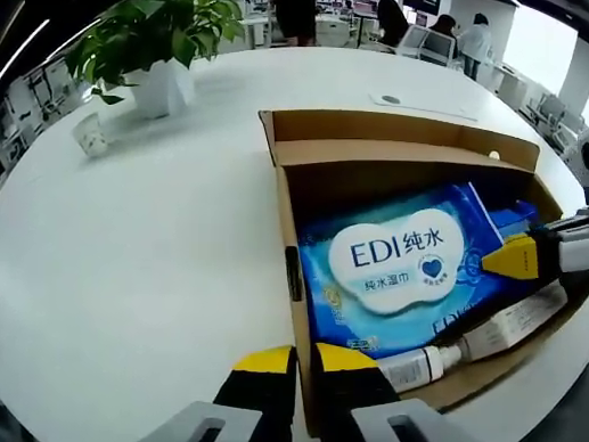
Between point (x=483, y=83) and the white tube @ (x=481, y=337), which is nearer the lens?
white tube @ (x=481, y=337)
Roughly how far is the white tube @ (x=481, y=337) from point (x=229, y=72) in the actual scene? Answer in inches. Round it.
30
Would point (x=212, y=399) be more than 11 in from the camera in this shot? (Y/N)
N
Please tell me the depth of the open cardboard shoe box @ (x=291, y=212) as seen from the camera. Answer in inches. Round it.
5
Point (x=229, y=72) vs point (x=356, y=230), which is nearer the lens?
point (x=356, y=230)
